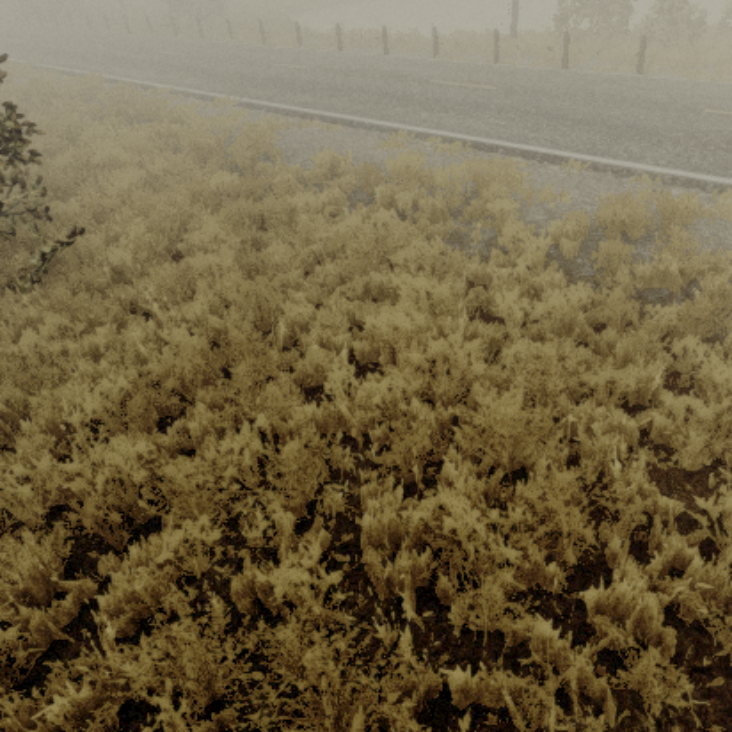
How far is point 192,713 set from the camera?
3.53m

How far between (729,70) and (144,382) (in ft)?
58.0

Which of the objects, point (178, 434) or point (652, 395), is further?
point (178, 434)

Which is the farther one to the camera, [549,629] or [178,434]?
[178,434]

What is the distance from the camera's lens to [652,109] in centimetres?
1113

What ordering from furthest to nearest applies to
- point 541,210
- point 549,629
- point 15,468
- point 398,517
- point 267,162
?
point 267,162
point 541,210
point 15,468
point 398,517
point 549,629

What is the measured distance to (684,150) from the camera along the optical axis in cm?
910

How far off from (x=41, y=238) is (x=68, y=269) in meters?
0.56

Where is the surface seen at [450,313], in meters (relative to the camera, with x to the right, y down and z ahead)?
(0.92, -0.57, 5.99)

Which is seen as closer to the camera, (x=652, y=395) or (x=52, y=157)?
(x=652, y=395)

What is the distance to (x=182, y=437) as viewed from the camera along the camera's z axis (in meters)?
5.23

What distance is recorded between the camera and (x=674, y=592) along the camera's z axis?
3.32 metres

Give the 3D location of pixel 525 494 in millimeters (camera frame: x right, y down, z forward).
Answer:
(1071, 851, 3723)

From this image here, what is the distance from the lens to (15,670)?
12.9 feet

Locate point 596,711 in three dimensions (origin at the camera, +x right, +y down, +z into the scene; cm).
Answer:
(129, 192, 313)

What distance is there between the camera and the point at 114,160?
38.0ft

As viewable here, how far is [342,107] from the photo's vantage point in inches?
549

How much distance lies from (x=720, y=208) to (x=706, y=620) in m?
6.40

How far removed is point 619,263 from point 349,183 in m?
4.85

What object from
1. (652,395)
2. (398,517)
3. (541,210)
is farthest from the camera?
(541,210)

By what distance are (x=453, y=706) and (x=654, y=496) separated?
195 cm
